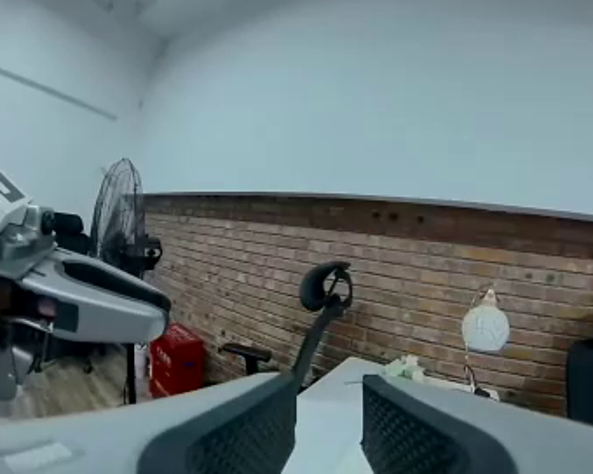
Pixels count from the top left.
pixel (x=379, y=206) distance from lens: 1092mm.
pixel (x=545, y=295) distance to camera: 687mm.
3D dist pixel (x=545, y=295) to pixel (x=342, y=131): 1041mm.
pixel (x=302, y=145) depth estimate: 1190mm.
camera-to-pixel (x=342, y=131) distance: 1083mm.
